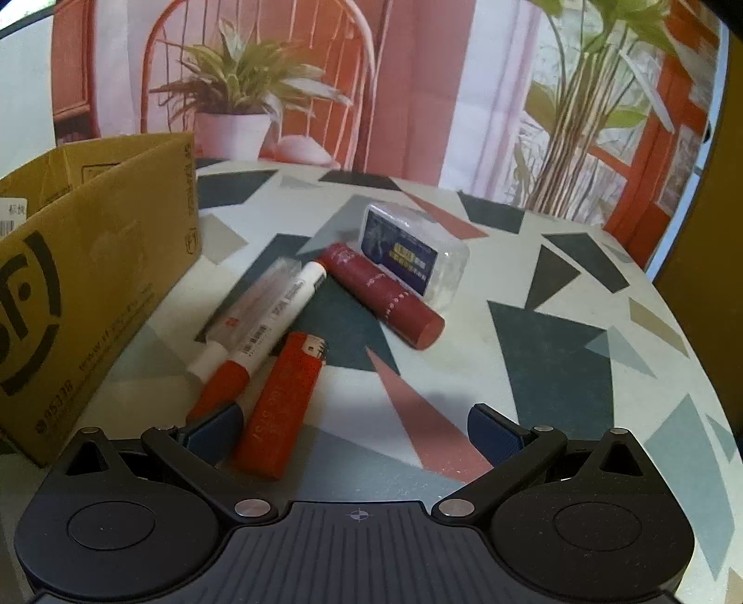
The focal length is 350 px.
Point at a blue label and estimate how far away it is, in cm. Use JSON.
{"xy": [413, 255], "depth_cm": 21.4}
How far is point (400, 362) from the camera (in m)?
0.199
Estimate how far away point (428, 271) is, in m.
0.207
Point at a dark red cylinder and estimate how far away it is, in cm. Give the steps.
Location: (385, 293)
Edges: (368, 308), (394, 278)
Size in the image = √((394 - 368)² + (308 - 278)²) = 40 px
Real size ≈ 2.5 cm
Distance from the camera = focal length · real size / size in the image = 350 · 2.5 / 40 = 21.9 cm
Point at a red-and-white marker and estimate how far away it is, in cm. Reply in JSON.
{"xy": [260, 339], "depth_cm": 17.9}
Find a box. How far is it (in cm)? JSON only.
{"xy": [93, 279], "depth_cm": 13.9}
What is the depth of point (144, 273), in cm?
18.7
